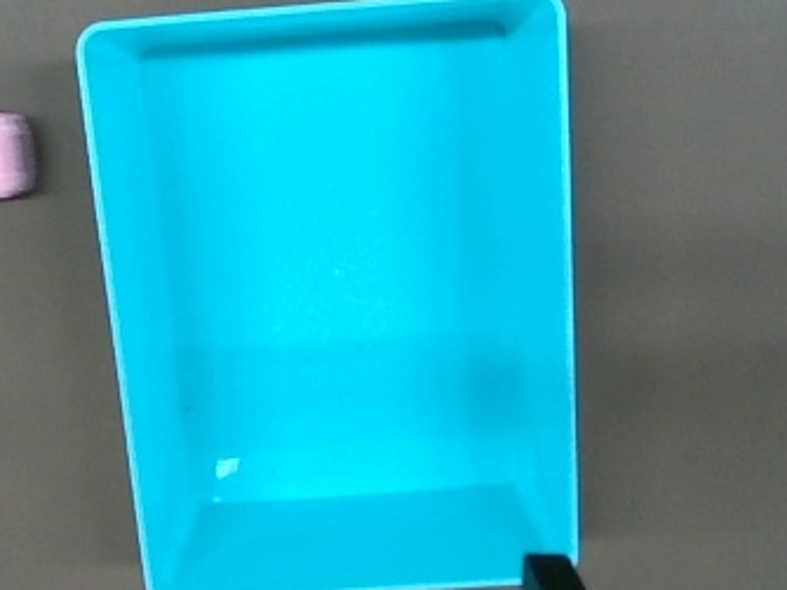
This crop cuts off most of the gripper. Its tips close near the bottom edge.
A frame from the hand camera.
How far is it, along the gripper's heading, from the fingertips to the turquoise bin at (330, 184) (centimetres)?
39.5 centimetres
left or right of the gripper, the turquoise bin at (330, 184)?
right
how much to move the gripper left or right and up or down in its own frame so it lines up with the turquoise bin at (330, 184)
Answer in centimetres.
right: 1.9 centimetres / up: 4.9 centimetres
